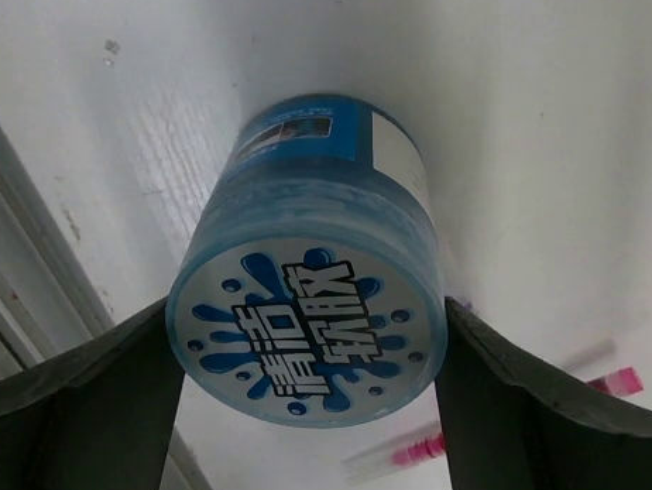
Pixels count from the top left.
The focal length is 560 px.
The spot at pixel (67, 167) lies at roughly 7in from the camera.
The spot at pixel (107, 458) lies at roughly 4in from the camera.
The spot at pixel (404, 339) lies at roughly 5in from the camera.
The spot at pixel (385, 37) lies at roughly 6in from the camera.
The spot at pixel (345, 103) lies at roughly 6in from the camera.
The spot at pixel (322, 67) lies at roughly 6in from the camera.
